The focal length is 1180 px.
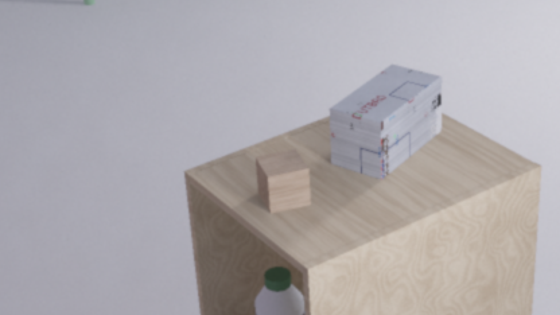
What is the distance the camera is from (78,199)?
7.057 feet

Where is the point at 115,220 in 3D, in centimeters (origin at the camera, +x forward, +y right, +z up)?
(208.5, -29.2, -11.1)

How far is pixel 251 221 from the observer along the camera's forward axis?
122.5 centimetres

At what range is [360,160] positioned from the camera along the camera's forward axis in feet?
4.222

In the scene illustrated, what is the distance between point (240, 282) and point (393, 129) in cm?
29.0

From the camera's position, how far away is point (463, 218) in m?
1.248

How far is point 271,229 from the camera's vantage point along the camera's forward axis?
1.210 metres

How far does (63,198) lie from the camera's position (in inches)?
84.96

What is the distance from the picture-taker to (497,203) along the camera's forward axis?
1270mm

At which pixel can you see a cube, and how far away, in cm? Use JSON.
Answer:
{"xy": [283, 181], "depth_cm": 122.1}

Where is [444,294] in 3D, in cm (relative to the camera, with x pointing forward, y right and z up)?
(128.0, 17.8, -14.7)

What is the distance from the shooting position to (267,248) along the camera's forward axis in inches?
56.20
